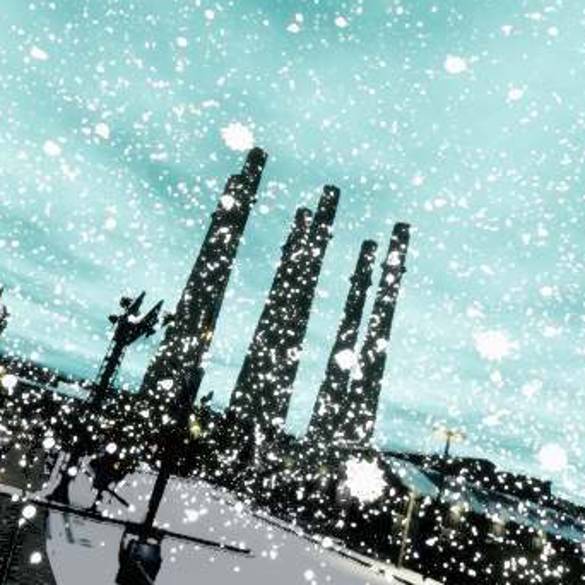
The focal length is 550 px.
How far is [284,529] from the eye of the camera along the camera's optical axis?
48.5 metres

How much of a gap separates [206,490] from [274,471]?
20545mm

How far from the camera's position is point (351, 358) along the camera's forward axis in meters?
4.34

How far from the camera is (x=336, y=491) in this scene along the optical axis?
49975mm

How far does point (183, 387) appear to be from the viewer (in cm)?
1220

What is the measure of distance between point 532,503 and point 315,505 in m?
20.9

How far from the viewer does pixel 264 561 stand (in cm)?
2680

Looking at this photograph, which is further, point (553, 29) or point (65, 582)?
point (65, 582)

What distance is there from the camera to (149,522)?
35.7 feet

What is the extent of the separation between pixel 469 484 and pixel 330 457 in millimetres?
13040

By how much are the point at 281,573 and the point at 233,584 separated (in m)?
5.86

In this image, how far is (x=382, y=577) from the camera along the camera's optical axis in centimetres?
3425

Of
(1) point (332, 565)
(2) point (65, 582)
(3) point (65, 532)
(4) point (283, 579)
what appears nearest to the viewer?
(2) point (65, 582)

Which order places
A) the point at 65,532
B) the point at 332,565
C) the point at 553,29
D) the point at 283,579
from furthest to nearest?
the point at 332,565 → the point at 283,579 → the point at 65,532 → the point at 553,29

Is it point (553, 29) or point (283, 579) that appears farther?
point (283, 579)

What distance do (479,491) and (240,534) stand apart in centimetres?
2363

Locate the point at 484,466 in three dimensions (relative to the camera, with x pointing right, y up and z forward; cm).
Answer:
(1815, -1631, 5085)

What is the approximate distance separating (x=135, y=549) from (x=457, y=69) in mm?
10004

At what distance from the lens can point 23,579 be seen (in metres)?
12.8

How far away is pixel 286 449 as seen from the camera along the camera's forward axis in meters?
63.6

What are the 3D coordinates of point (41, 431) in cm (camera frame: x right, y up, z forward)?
(-3504, -1970, 7853)

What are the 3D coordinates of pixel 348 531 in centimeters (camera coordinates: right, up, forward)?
(478, -2002, 4591)

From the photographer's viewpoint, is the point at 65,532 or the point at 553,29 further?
the point at 65,532
